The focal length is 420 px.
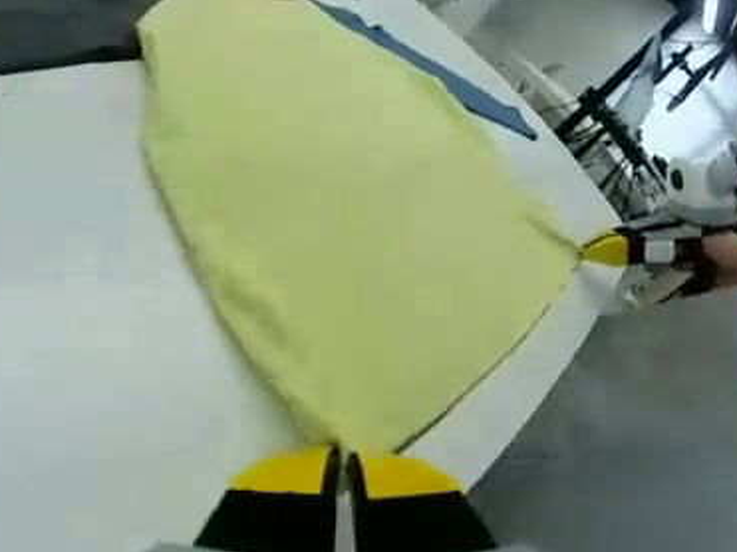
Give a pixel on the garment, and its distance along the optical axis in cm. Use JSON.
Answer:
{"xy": [340, 205], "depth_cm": 21.0}

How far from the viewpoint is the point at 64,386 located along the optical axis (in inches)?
3.75

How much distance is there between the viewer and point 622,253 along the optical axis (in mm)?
356

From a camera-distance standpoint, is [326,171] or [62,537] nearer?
[62,537]

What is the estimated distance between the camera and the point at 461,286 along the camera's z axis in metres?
0.235

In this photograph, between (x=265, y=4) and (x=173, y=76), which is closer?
(x=173, y=76)

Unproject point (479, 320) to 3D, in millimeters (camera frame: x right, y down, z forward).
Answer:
(62, 25, 227)

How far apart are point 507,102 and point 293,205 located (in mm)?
644

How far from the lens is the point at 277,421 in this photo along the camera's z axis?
0.429 ft

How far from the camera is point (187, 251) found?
5.82 inches

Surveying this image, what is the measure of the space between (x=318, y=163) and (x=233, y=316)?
0.110m

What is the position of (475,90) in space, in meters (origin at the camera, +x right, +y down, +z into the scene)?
(0.167, -0.281, 0.580)

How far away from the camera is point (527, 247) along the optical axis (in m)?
0.329

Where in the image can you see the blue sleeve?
(449, 76)

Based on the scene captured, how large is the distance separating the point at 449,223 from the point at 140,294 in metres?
0.197

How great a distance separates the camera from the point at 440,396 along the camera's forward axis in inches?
6.99

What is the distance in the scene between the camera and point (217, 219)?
0.526 feet

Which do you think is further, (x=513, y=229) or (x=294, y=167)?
(x=513, y=229)

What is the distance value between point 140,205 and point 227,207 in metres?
0.037
